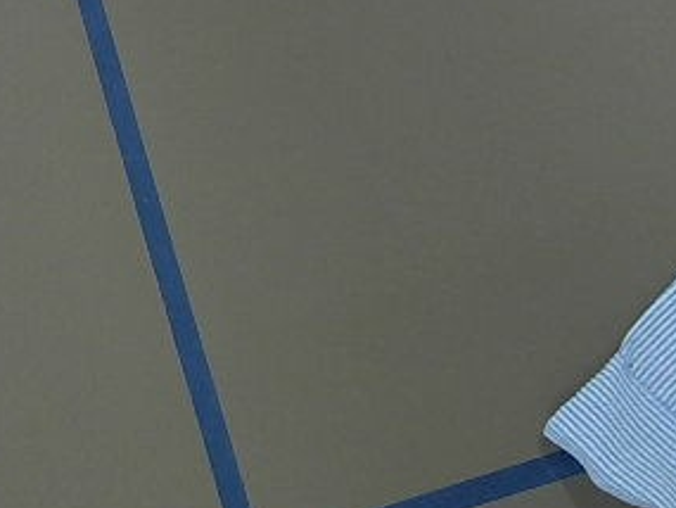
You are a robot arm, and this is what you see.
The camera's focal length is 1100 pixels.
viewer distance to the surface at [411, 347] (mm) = 425
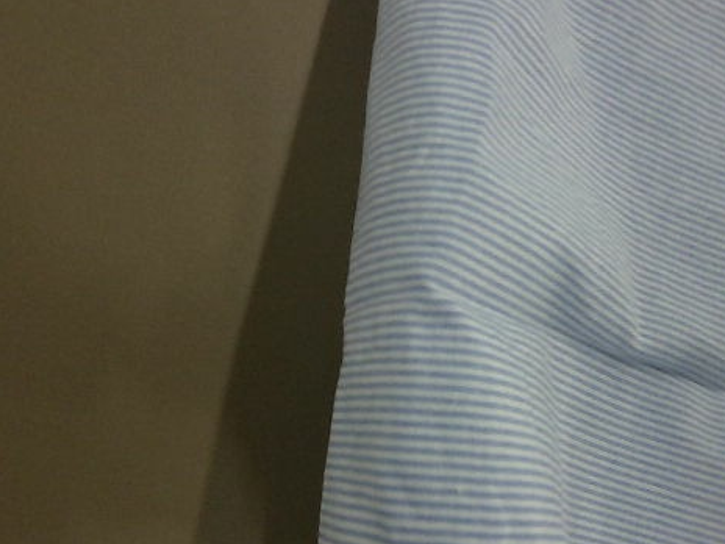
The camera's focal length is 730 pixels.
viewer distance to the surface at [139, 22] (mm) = 187
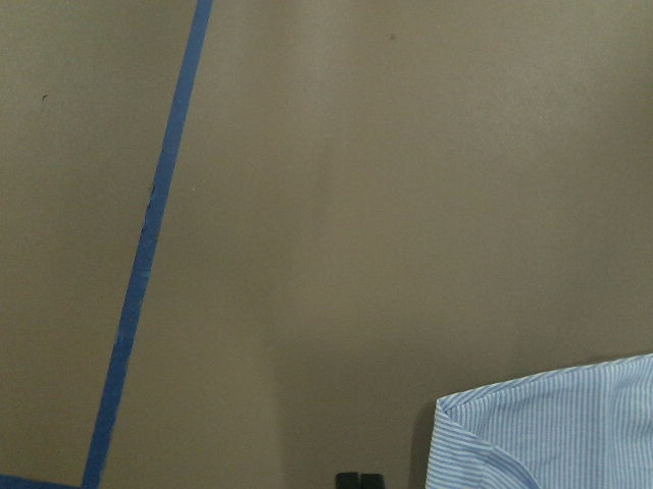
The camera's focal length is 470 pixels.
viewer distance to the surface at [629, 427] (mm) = 247
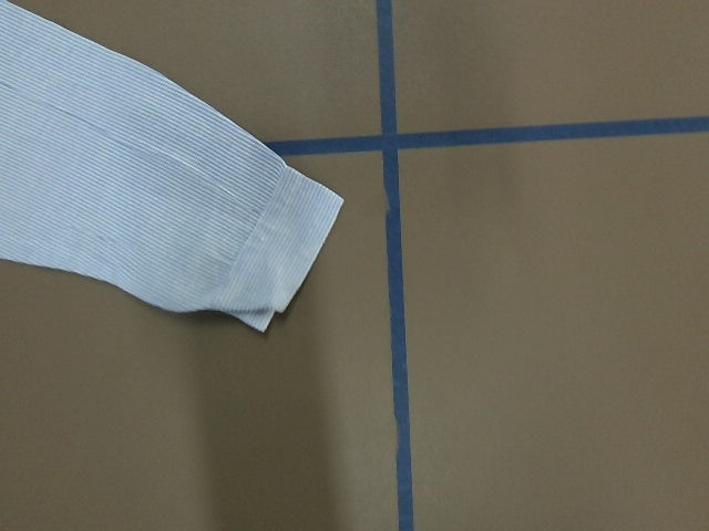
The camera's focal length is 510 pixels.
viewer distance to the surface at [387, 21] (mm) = 333
